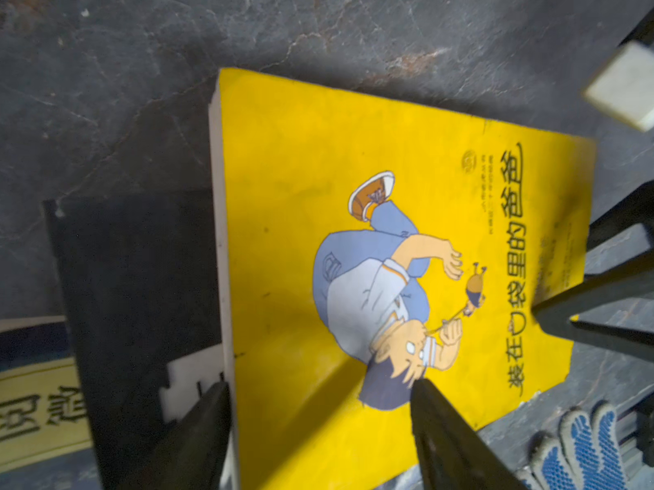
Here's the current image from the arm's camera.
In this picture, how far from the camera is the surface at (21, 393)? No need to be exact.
8 centimeters
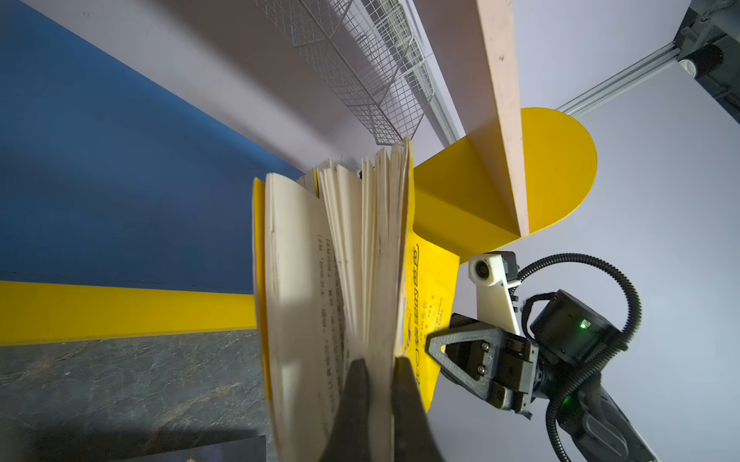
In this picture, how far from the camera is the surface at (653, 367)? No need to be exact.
58 centimeters
